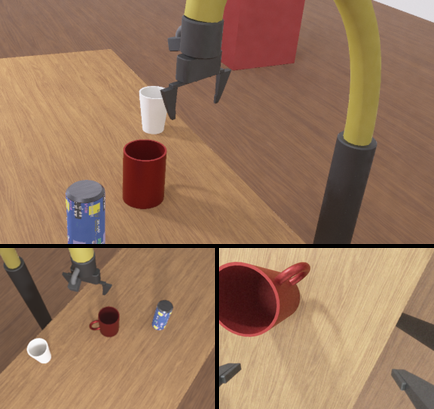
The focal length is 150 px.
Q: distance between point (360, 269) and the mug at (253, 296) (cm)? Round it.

17 cm

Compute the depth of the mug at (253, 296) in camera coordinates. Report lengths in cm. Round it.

24 cm

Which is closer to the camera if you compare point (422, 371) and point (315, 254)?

point (315, 254)

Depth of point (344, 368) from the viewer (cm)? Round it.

28 cm

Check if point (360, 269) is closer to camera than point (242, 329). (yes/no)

no

